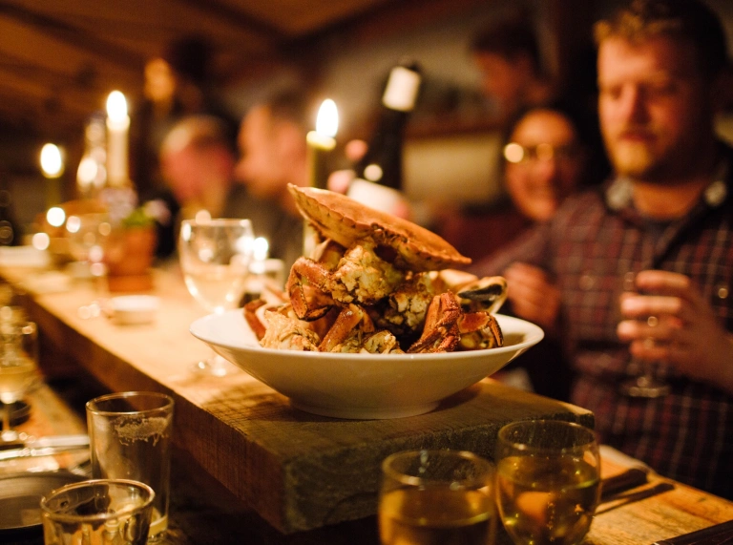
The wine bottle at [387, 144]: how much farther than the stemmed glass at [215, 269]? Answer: 56.9cm.
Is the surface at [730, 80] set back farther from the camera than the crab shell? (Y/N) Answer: Y.
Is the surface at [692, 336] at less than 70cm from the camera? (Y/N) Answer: N.
